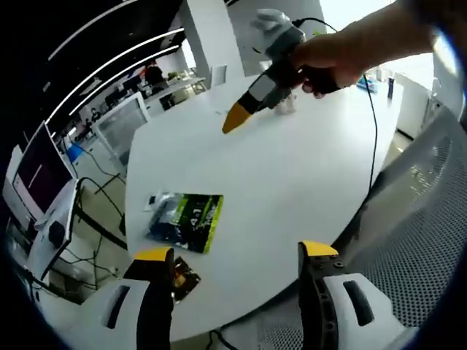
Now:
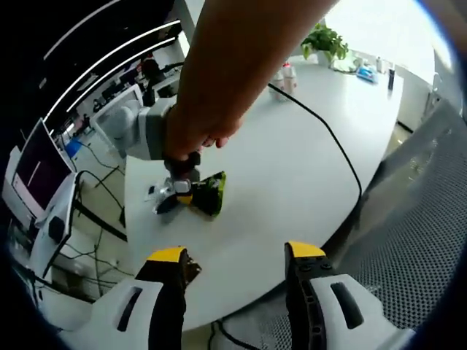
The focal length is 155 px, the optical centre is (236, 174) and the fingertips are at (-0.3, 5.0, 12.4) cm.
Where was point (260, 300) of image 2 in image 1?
[261, 308]
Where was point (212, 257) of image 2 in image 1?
[212, 267]
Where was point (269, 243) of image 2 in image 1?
[270, 253]
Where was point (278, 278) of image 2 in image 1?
[281, 285]
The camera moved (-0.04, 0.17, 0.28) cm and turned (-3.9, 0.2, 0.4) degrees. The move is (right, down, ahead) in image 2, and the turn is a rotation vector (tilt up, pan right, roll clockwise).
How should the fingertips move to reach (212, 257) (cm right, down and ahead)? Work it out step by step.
Match in image 1: (212, 267)
Lens distortion: too large to triangulate
Estimated depth ≈ 20.4 cm
Right of the camera ≈ -3.5 cm
Down from the camera ≈ 12.1 cm
Offset = (right, down, depth) - fingertips = (-3.5, 12.1, 20.4) - (-0.3, 5.0, 12.4) = (-3.2, 7.1, 8.0) cm
Between the fingers? no
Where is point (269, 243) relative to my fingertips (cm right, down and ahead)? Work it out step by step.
Match in image 1: (270, 253)
Lens distortion: too large to triangulate
Estimated depth ≈ 19.8 cm
Right of the camera ≈ 4.6 cm
Down from the camera ≈ 9.6 cm
Offset = (right, down, depth) - fingertips = (4.6, 9.6, 19.8) - (-0.3, 5.0, 12.4) = (4.9, 4.6, 7.4) cm
Between the fingers? no
